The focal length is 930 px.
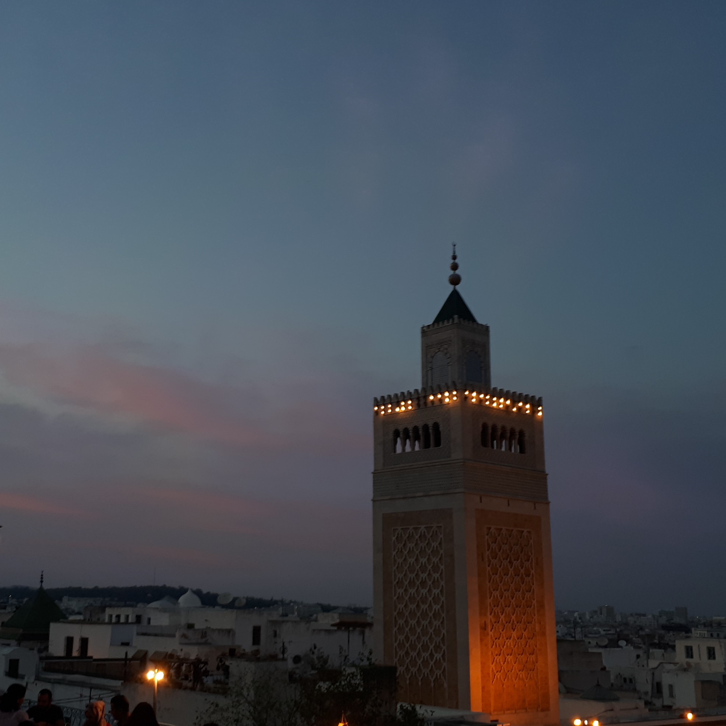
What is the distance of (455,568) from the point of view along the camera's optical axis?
1817 centimetres

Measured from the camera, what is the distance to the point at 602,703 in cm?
2068

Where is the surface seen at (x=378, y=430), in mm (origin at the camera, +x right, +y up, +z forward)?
(339, -1486, 20303)

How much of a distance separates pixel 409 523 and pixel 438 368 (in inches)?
133

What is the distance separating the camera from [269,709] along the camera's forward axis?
14864 mm

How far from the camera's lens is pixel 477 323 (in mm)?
20436

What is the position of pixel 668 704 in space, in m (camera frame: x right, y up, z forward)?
(8.95, -10.00, 27.08)

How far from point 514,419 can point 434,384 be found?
189cm

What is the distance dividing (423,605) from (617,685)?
50.8ft

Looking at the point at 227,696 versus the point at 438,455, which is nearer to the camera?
the point at 227,696

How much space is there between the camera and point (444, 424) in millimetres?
19107

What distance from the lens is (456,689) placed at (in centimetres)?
1755

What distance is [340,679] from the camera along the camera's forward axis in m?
15.3

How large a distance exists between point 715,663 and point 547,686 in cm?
1982

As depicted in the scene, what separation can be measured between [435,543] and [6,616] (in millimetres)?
33782

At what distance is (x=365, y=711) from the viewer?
14769 mm

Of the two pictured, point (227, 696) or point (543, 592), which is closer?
point (227, 696)

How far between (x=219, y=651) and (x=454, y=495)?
908cm

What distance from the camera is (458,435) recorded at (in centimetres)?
1873

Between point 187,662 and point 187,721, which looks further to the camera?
point 187,662

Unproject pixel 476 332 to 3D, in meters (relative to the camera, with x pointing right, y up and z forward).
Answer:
(2.48, 0.65, 20.25)
